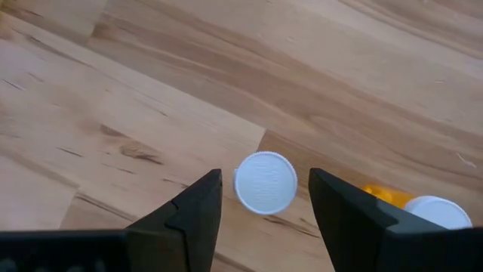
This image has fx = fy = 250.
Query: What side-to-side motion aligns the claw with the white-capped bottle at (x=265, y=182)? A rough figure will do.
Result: My estimate is 3mm left.
